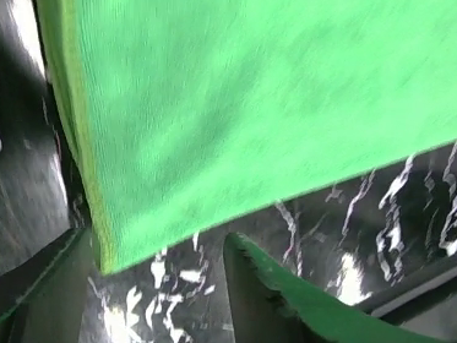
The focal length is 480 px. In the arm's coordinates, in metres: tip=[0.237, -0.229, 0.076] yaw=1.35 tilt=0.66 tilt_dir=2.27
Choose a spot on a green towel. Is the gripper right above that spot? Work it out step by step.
Green towel: at (256, 44)
Where the gripper would land: (110, 197)
Offset right in the image ~ 0.064 m
Offset up in the image ~ 0.056 m
Image right, in the arm's axes = (cos(yaw), sin(yaw)) = (cos(1.35), sin(1.35)) = (0.219, 0.976)
Image up, in the arm's axes = (-sin(yaw), cos(yaw)) = (-0.976, 0.219)
Move = offset right * image right + offset up * image up = 0.064 * (0.219, 0.976) + 0.056 * (-0.976, 0.219) = (-0.041, 0.075) m
Goal = tip + move = (0.237, -0.229) + (-0.041, 0.075) = (0.196, -0.154) m
Distance to move = sqrt((-0.041)**2 + 0.075**2) = 0.085 m
Lined up (within 0.02 m)? 0.085 >= 0.02, so no
